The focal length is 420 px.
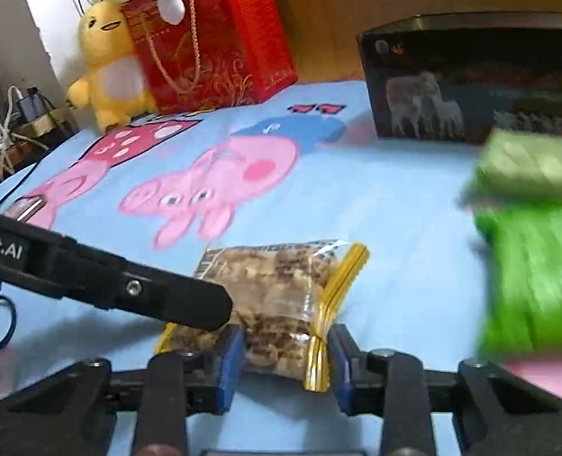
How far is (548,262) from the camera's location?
0.138m

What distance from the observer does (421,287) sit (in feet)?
0.582

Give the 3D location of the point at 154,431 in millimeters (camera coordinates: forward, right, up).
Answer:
(62, -21, -34)

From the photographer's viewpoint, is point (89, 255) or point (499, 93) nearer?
point (89, 255)

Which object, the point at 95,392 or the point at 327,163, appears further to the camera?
the point at 327,163

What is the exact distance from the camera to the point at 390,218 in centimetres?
22.7

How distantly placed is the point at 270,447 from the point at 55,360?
0.144 meters

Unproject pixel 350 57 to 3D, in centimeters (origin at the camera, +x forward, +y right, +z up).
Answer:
(53.9, 9.4, 23.3)

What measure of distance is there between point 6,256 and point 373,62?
271 mm

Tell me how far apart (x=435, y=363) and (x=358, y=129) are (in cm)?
24.6

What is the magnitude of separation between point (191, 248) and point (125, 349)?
0.082 metres

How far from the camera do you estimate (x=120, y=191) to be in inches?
15.27

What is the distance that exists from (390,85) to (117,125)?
498 millimetres

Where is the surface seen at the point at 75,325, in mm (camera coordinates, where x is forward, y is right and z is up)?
(230, -124, -59)

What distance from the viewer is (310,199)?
0.271 m

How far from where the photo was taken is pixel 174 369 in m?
0.085

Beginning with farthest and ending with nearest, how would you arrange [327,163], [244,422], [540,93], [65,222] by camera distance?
[65,222], [327,163], [540,93], [244,422]

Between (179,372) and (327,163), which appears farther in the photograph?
(327,163)

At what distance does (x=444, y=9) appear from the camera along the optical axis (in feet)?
1.405

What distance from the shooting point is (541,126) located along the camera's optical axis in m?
0.230

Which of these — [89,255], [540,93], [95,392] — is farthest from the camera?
[540,93]

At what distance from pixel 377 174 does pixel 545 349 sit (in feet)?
0.562

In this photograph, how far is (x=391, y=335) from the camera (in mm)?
161
